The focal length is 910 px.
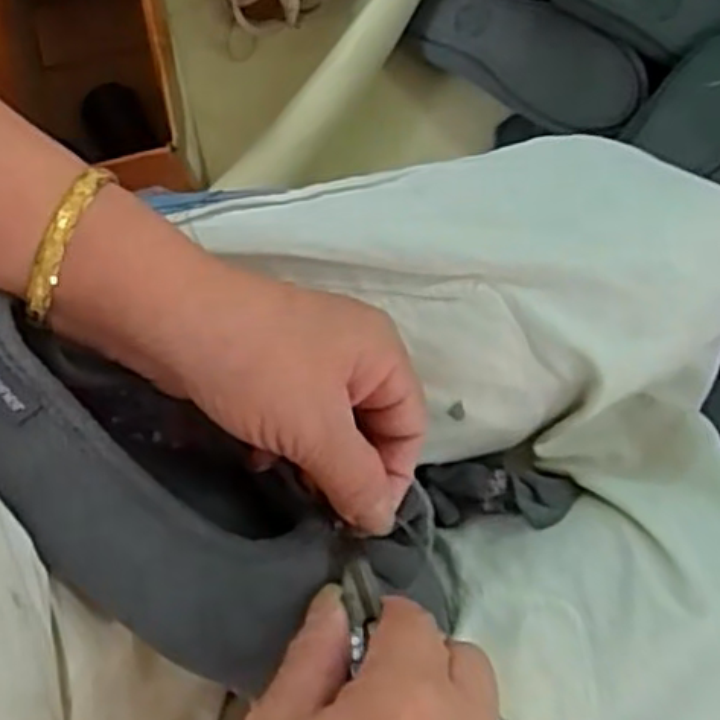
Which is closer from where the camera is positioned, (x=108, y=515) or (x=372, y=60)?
(x=108, y=515)

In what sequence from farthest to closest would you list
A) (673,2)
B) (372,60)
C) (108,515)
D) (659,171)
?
(372,60), (673,2), (659,171), (108,515)

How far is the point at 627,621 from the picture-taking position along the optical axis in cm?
37.9

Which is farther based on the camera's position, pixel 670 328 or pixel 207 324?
pixel 670 328

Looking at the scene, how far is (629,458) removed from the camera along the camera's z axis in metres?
0.46

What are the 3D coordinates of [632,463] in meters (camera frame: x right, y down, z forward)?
(0.134, 0.049, 0.462)

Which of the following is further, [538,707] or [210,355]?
[538,707]

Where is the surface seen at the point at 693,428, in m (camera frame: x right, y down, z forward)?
(0.165, 0.032, 0.463)

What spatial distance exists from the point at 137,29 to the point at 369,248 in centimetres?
56.5

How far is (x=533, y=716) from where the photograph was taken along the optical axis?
0.37 m

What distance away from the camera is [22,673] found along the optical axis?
28.9cm

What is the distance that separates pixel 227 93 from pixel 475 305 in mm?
567

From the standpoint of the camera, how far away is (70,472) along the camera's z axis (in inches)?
12.64

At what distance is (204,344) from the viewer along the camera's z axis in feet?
0.99

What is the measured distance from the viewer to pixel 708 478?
1.432 feet

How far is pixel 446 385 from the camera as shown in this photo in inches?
15.63

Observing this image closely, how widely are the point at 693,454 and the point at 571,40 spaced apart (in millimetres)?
435

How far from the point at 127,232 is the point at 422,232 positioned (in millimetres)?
136

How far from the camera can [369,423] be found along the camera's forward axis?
35.2 centimetres

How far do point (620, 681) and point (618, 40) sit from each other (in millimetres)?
546

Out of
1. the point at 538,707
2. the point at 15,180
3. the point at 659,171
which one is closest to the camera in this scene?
the point at 15,180

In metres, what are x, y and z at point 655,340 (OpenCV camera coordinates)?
(0.125, -0.010, 0.393)

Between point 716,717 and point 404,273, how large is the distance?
0.691 feet
